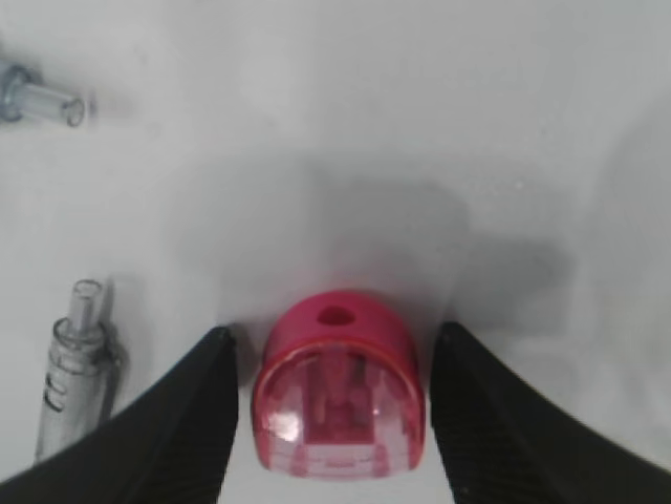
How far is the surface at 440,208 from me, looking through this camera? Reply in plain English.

The distance between the lens and the surface at 440,208 is 10.7 centimeters.

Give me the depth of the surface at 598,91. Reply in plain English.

The surface at 598,91 sits 9.6 centimeters from the camera.

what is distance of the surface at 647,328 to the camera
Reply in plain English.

In camera coordinates, the surface at 647,328 has a depth of 11.4 centimeters.

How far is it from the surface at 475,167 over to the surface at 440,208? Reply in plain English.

The segment joining the surface at 475,167 and the surface at 440,208 has a length of 1.1 centimeters.

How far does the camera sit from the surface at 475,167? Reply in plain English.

In this image, the depth of the surface at 475,167 is roughly 10.3 centimeters.

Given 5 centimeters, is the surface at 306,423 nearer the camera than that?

no

